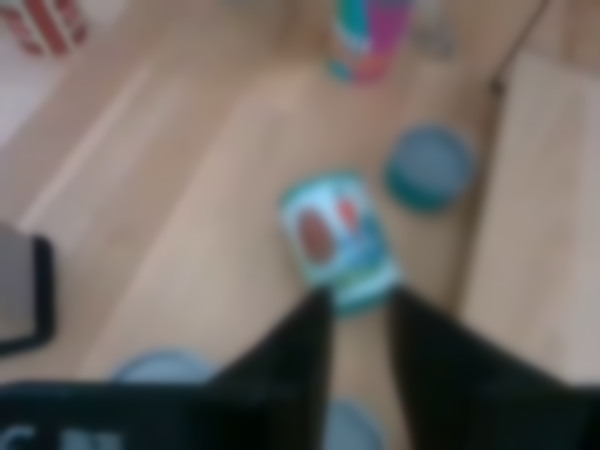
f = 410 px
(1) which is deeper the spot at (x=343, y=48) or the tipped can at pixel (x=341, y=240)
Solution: spot at (x=343, y=48)
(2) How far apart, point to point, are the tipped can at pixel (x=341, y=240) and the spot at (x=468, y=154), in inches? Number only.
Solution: 5.8
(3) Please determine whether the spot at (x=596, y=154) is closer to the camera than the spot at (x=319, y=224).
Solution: nope
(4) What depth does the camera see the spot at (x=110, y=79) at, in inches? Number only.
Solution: 14.1
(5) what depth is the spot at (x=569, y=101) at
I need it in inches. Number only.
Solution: 13.4
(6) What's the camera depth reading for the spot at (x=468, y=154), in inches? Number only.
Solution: 12.6
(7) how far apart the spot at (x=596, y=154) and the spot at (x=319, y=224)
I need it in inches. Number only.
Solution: 9.7
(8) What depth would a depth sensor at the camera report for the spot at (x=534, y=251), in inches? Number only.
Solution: 10.8
